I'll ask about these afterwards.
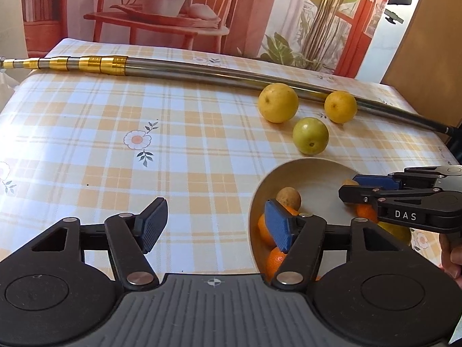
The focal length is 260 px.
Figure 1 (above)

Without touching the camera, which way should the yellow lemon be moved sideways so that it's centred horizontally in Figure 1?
left

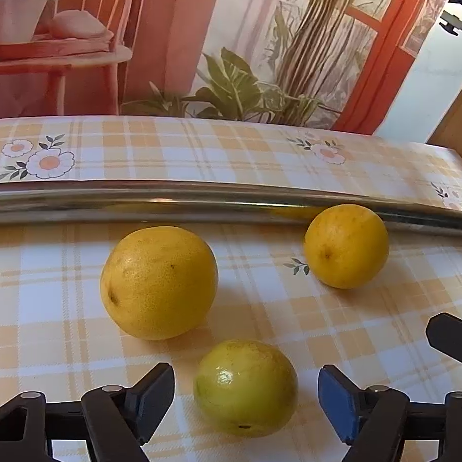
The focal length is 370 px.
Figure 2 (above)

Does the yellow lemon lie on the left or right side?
left

